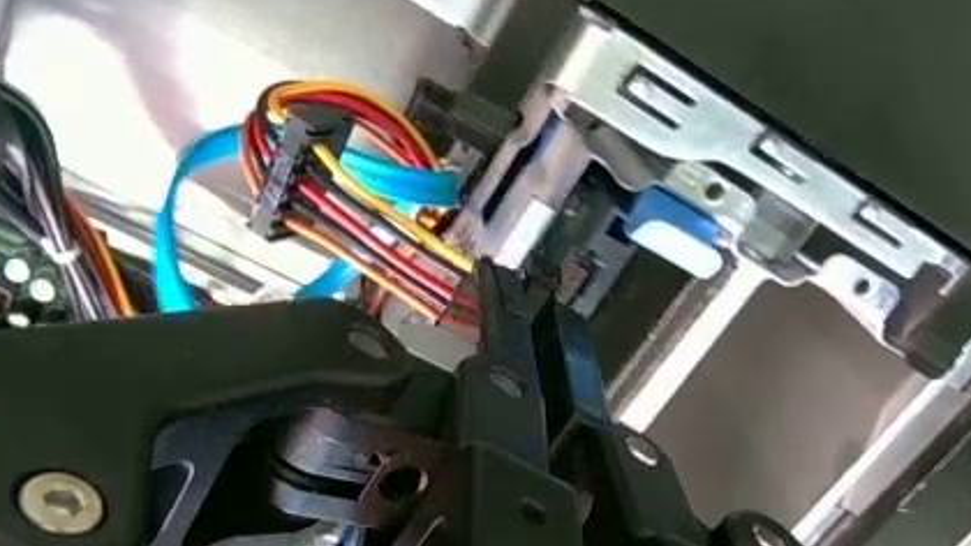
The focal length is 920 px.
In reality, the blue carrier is 1 cm wide.
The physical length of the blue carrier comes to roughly 2 cm.
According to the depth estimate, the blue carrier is 15 cm from the camera.
